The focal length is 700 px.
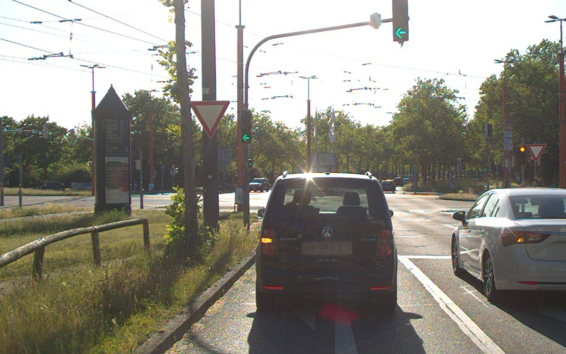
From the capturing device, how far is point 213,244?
13.8 metres

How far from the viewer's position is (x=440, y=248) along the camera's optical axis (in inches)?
649

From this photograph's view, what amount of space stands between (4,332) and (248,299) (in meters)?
4.26

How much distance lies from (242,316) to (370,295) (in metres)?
1.55

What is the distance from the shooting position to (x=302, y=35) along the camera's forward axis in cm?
1767

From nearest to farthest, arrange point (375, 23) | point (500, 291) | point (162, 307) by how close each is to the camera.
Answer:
point (162, 307) → point (500, 291) → point (375, 23)

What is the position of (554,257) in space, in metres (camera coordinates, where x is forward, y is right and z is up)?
(8.31, 3.29, -0.93)

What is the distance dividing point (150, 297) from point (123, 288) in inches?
24.9

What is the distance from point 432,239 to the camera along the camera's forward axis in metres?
19.1

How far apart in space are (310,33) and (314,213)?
878cm

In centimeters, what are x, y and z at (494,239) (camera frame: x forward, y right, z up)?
(907, 279, -78)

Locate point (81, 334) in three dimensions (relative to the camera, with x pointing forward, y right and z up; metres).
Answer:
(6.17, -1.73, -1.29)

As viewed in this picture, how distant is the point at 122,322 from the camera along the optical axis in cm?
693

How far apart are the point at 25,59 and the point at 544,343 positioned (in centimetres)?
2024

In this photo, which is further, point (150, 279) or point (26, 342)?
point (150, 279)

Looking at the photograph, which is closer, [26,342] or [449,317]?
[26,342]

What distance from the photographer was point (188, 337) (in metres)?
6.94

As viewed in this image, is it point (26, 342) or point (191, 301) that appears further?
point (191, 301)

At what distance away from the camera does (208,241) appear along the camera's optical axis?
12.8m

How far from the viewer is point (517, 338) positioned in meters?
6.89

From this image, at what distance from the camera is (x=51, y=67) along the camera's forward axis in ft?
81.2

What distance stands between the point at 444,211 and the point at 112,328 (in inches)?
1251

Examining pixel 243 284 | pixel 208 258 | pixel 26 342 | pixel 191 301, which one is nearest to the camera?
pixel 26 342
